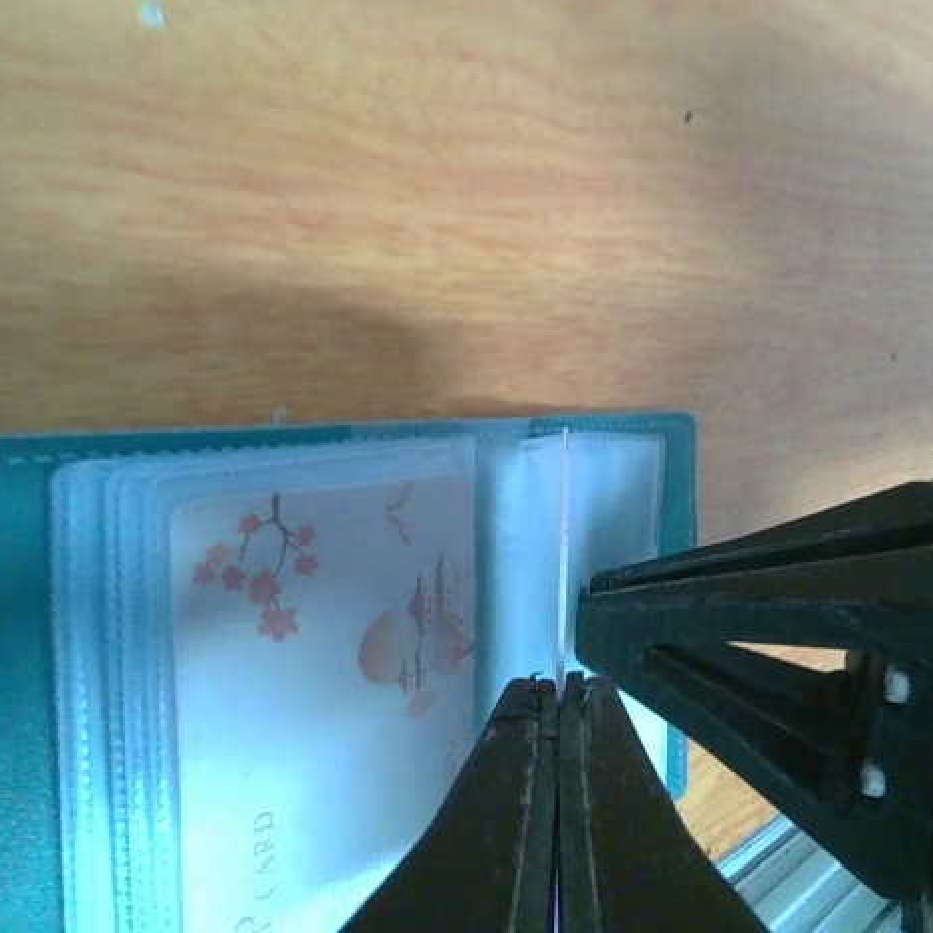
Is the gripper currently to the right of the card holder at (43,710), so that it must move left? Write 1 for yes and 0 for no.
1
